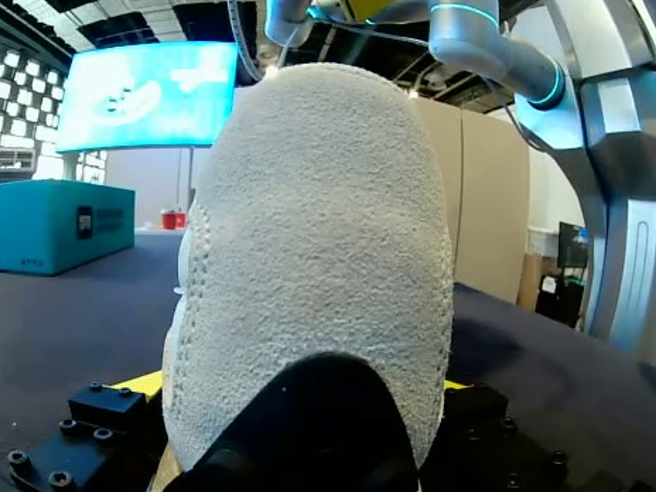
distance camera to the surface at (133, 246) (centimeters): 59.7
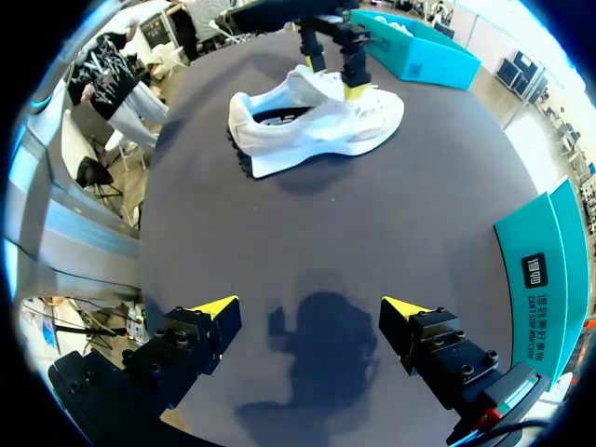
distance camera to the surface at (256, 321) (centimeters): 22.6
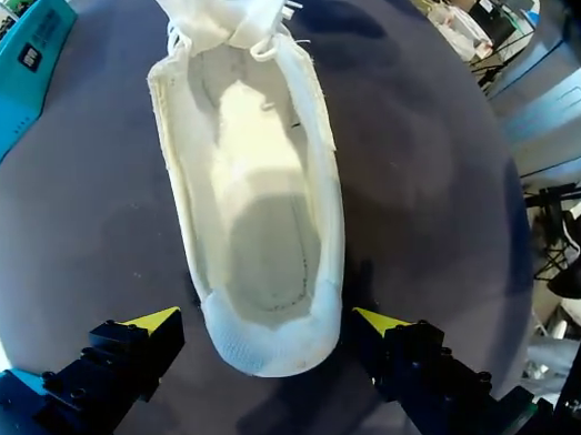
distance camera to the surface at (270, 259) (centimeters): 16.4
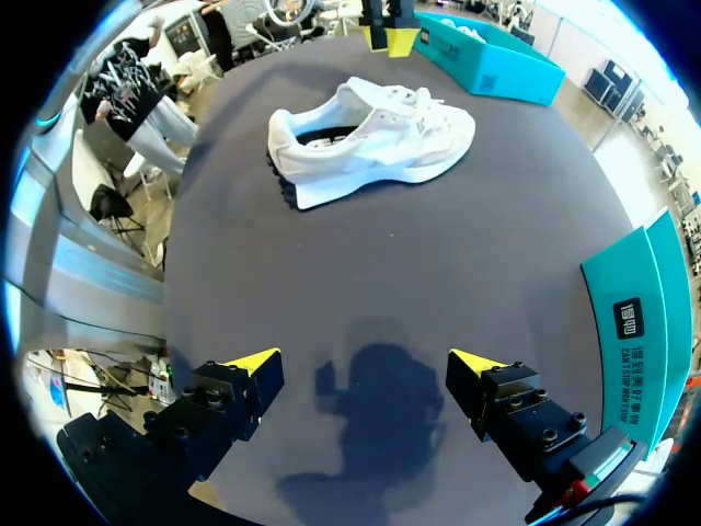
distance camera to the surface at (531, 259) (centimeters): 25.0
